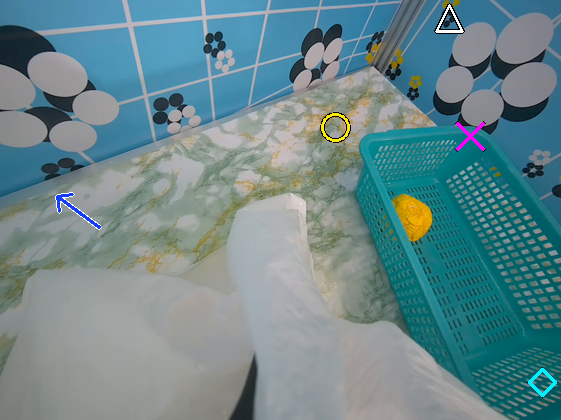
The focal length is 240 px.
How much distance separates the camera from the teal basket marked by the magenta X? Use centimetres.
About 41.3 centimetres.
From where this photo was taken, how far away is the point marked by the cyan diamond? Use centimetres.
About 29.1 centimetres.
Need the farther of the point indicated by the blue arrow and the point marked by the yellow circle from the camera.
The point marked by the yellow circle.
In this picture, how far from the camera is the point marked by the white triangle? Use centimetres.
About 50.1 centimetres.
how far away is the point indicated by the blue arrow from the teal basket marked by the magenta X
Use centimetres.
About 67.1 centimetres.
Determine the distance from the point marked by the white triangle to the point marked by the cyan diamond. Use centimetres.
About 62.0 centimetres.
